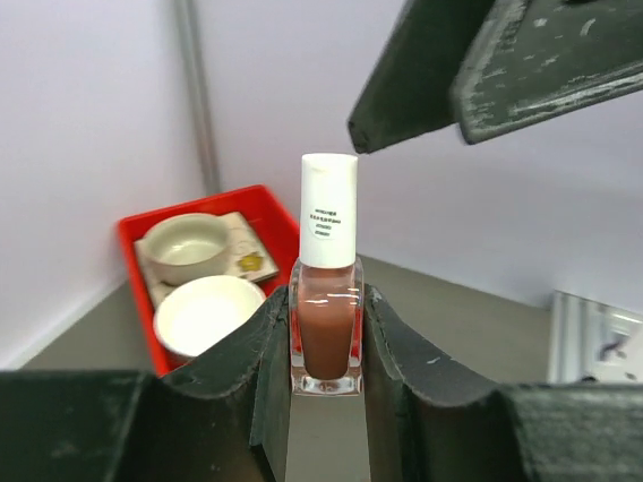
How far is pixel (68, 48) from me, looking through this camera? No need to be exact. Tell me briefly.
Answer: Roughly 629 millimeters.
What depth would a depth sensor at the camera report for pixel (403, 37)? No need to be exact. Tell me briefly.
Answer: 150 millimeters, roughly.
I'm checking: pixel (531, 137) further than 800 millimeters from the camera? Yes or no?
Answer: No
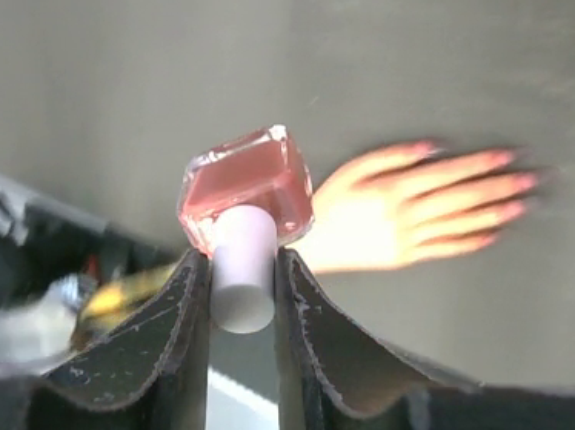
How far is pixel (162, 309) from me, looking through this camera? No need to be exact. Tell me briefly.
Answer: Roughly 102 millimeters.
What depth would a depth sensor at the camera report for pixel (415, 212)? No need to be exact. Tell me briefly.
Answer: 433 millimeters, roughly.
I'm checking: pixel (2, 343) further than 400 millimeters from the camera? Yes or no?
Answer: Yes
